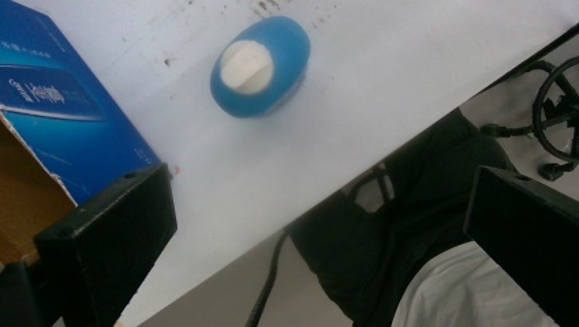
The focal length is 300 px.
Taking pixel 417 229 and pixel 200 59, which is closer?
pixel 200 59

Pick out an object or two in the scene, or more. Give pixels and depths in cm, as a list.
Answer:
- box (60, 115): 26.8 cm

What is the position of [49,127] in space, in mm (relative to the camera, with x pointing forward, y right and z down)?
(248, -202, -30)

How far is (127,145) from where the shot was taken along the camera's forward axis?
13.38 inches

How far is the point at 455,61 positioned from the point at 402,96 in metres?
0.075

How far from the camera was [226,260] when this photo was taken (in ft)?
1.338

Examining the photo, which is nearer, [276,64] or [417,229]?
[276,64]

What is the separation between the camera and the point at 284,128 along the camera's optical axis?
1.231 feet

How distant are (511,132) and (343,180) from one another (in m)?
0.847

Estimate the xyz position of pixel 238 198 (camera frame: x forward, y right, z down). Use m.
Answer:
(0.392, -0.066, 0.047)

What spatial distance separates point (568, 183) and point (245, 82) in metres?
1.278

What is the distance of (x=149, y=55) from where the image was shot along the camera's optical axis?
0.362m

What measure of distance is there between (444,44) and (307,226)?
0.363 metres

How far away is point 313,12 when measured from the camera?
35.1 cm

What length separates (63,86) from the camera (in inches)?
11.68

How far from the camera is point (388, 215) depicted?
1.857ft

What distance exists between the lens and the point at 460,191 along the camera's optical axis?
495 millimetres

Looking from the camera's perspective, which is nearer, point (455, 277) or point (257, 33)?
point (257, 33)
